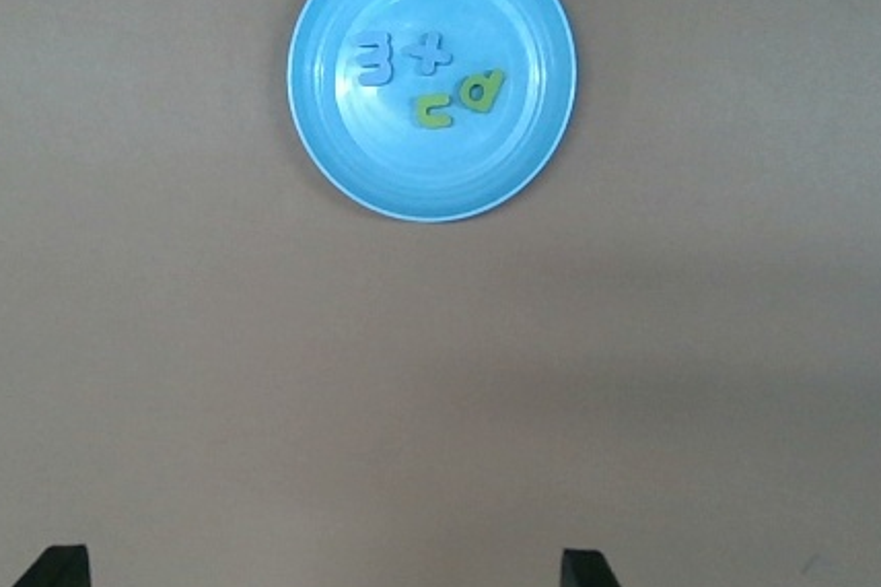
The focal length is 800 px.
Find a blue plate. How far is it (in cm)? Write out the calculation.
Location: (523, 7)
Endpoints: (287, 74), (577, 74)
Apparent span = 577 - 287 = 290 px
Real span ≈ 20.0 cm
Depth = focal length × real span / apparent span = 800 × 20.0 / 290 = 55.2 cm
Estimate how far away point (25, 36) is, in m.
0.579
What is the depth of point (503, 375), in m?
0.610
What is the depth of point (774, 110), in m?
0.571
